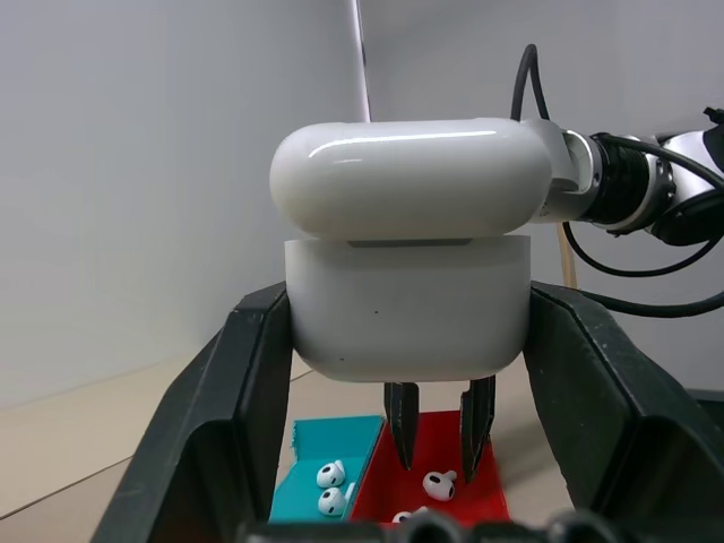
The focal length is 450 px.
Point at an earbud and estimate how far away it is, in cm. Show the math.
Location: (438, 485)
Endpoints: (423, 485), (453, 485)
Apparent size = 453 − 423 = 30 px
Real size ≈ 1.7 cm
Depth = focal length × real size / apparent size = 450 × 1.7 / 30 = 25.5 cm
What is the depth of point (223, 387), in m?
0.064
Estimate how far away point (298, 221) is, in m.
0.079
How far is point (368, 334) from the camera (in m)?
0.087
